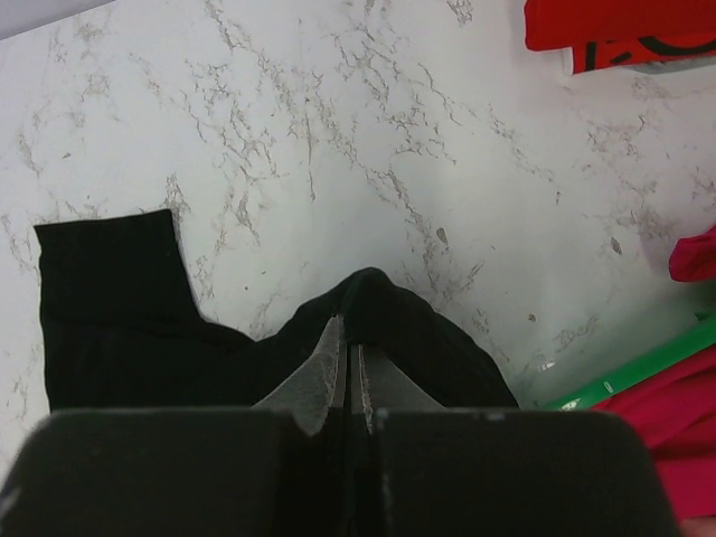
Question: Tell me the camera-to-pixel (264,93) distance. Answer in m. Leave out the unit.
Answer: 0.423

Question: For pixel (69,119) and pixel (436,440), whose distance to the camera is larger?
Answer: pixel (69,119)

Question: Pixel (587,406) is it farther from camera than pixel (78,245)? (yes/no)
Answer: no

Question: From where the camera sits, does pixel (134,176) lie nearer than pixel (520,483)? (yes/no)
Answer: no

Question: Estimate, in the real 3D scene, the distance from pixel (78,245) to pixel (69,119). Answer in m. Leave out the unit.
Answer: 0.151

